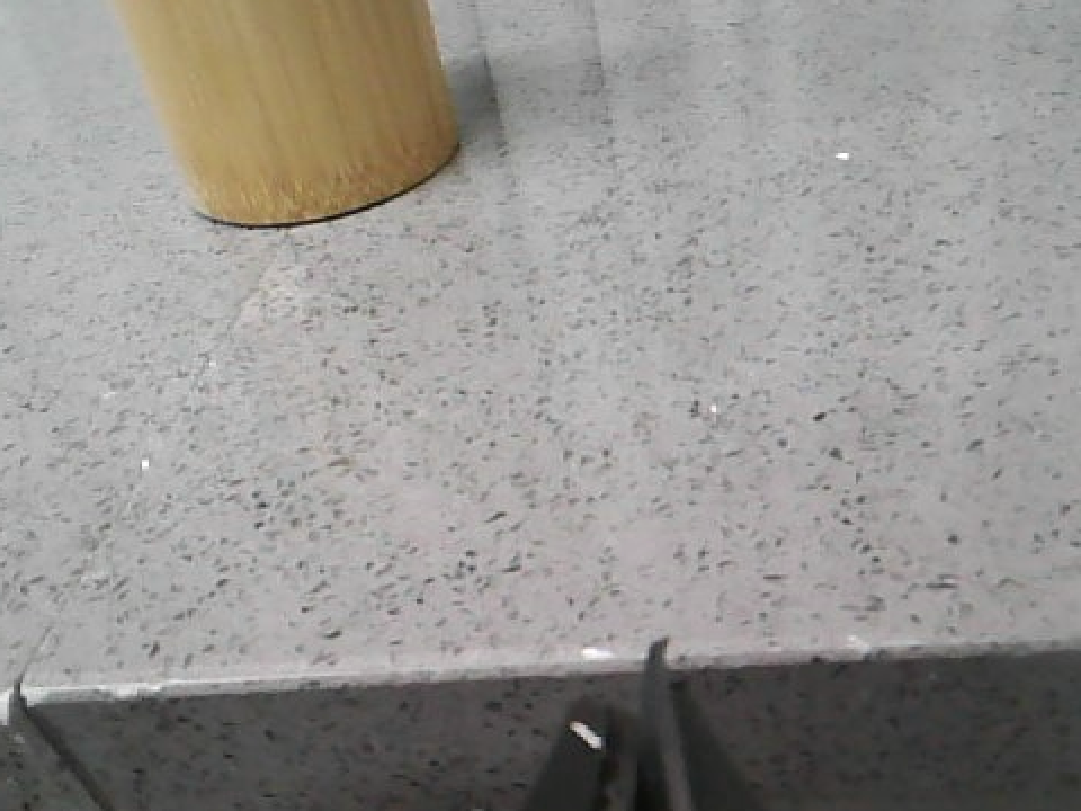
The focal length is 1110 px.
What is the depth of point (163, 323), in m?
0.272
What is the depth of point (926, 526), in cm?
18.0
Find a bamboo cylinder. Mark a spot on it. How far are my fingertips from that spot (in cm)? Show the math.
Where the fingertips would meet: at (640, 780), depth ≈ 11.7 cm
Bamboo cylinder: at (291, 73), depth ≈ 27.8 cm
Forward = object depth - fingertip depth = 27.8 - 11.7 = 16.1 cm
Right of the fingertips ≈ -8.3 cm
Down from the fingertips ≈ -13.2 cm
Straight-line distance = √(forward² + right² + down²) = √(16.1² + (-8.3)² + (-13.2)²) = 22.4 cm
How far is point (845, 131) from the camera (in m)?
0.299
